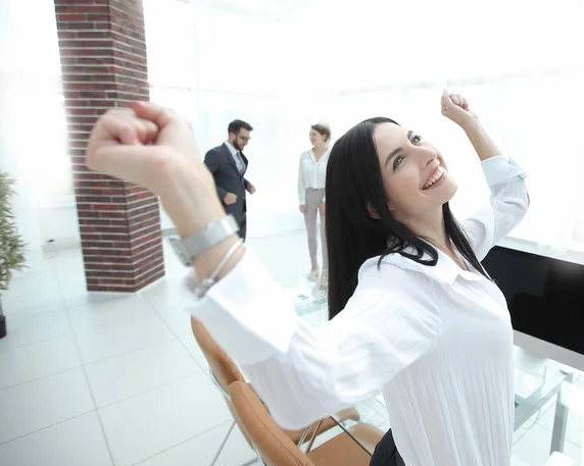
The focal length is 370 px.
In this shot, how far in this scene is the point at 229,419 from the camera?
7.10 feet

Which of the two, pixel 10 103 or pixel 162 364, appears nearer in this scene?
pixel 162 364

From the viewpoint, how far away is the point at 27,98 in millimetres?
4107

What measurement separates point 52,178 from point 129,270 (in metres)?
2.80

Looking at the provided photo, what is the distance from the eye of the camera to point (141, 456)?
1.90 meters

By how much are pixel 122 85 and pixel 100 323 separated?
2.24 m

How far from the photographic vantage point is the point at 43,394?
2394 mm

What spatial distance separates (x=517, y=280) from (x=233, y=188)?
2.87 meters

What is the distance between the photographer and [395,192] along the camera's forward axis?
2.61ft

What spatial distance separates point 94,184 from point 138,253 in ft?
2.64

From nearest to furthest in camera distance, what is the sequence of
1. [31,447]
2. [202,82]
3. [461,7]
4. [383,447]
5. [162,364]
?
[383,447] < [31,447] < [162,364] < [461,7] < [202,82]

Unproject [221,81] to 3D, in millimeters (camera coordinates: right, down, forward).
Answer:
(-1118, -2399, 5841)

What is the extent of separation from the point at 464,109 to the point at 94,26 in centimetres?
354

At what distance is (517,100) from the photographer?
10.7ft

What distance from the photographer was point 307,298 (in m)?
2.33

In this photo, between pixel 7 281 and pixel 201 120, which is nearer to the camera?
pixel 7 281

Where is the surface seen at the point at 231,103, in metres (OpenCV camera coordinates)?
(-0.99, -2.11, 6.02)

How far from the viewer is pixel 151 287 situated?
411cm

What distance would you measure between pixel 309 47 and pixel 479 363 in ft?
20.5

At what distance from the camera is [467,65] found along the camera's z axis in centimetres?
364

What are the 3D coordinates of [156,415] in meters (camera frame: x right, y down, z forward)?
(-0.80, 1.09, 2.18)

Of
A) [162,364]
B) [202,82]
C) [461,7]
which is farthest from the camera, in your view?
[202,82]

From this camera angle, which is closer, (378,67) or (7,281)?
(7,281)
